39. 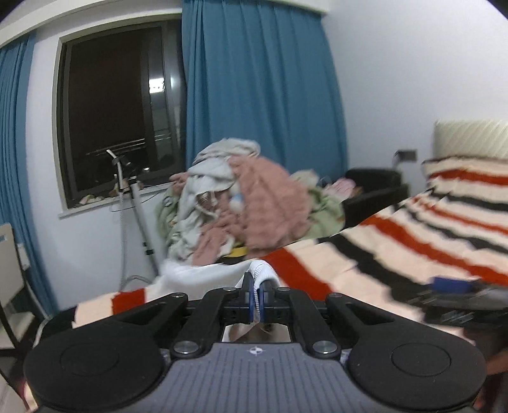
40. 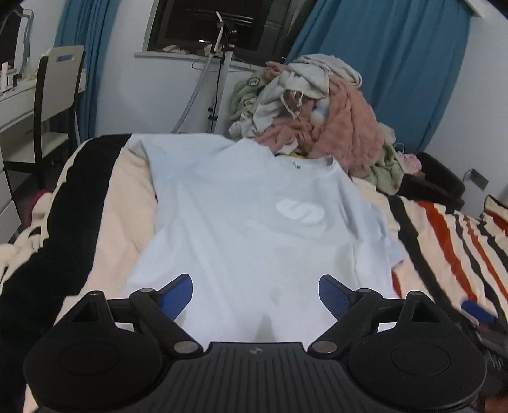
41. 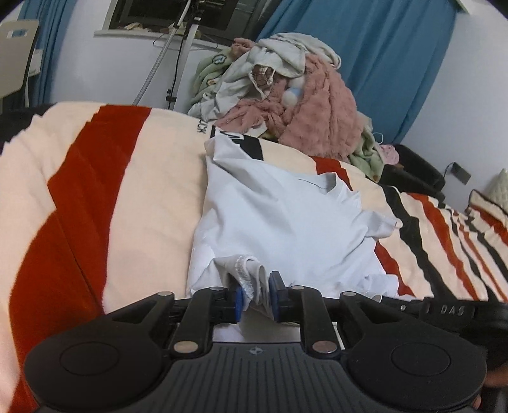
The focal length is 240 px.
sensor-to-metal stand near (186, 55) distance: 0.86 metres
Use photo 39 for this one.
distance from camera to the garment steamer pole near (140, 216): 1.17 metres
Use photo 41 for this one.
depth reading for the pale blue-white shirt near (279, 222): 0.20 metres
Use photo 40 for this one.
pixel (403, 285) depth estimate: 0.44 metres
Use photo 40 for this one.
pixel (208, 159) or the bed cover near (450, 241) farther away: the bed cover near (450, 241)
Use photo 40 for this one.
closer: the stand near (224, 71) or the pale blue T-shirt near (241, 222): the pale blue T-shirt
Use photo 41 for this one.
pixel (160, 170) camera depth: 0.26 metres
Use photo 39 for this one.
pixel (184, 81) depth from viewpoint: 1.51 metres
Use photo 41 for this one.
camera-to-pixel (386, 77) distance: 1.32 metres
